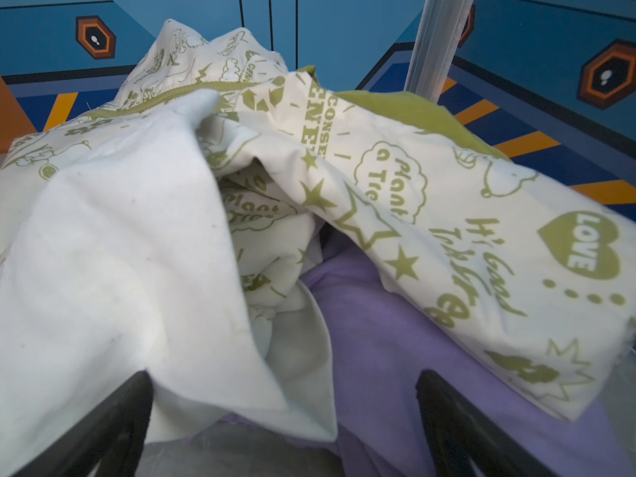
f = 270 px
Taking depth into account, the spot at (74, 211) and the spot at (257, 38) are 0.371 m apart.
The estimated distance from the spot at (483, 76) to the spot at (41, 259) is 0.452 m.
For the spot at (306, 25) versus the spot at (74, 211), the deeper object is the spot at (306, 25).
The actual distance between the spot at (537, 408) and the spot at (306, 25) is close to 0.424 m.
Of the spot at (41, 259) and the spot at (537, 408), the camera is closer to the spot at (41, 259).
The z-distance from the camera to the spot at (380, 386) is 0.113 m.
